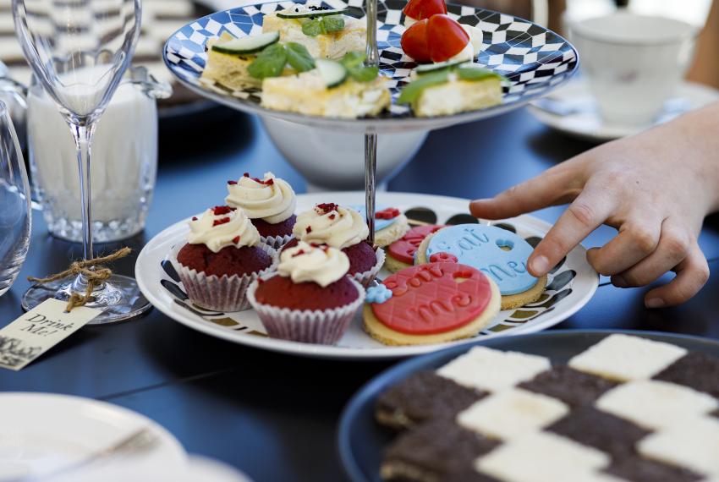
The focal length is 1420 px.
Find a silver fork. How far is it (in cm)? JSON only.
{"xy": [104, 454], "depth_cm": 65.6}
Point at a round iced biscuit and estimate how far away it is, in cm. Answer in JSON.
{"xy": [436, 337], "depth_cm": 78.0}
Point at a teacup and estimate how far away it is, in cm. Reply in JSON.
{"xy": [633, 62], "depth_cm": 111.6}
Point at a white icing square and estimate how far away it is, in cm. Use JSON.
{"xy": [542, 459], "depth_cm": 63.1}
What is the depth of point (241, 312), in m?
0.835
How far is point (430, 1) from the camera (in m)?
0.842
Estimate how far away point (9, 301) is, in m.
0.856
